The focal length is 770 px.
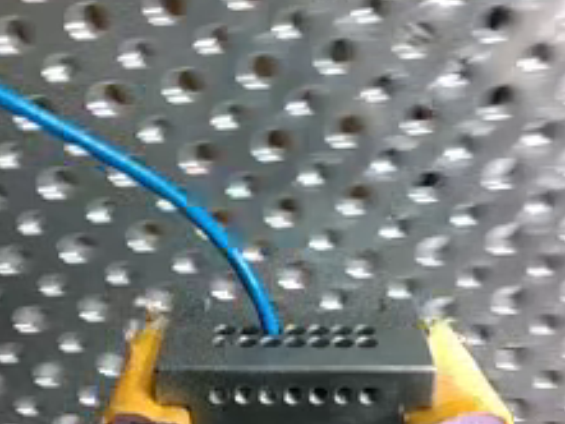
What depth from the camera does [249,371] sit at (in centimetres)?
11.9

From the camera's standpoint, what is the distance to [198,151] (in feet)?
0.683

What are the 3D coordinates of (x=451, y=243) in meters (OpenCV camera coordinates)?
(0.048, 0.009, 0.217)

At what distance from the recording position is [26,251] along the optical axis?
21.8cm

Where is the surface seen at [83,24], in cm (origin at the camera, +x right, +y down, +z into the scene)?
(-5.0, -4.7, 19.6)

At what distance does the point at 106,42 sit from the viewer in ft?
0.641

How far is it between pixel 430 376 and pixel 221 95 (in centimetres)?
10.6

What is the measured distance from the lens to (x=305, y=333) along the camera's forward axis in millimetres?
129

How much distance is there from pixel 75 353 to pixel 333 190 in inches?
3.67

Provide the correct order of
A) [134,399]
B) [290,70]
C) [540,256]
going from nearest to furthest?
[134,399] < [290,70] < [540,256]

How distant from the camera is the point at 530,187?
0.211 metres

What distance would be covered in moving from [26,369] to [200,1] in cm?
12.2

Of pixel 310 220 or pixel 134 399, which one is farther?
pixel 310 220

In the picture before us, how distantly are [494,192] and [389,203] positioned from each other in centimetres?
2.9

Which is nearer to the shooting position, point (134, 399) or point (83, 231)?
point (134, 399)

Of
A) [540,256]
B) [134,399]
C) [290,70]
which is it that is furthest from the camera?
[540,256]

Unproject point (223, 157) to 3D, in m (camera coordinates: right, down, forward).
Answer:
(-0.016, -0.015, 0.207)

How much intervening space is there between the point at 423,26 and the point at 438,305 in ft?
0.266

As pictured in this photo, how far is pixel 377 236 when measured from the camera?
21.6 centimetres

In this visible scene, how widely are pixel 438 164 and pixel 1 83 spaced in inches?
4.57

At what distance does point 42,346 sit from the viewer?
0.230 m

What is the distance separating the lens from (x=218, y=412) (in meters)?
0.122

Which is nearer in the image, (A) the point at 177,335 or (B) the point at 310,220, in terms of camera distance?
(A) the point at 177,335
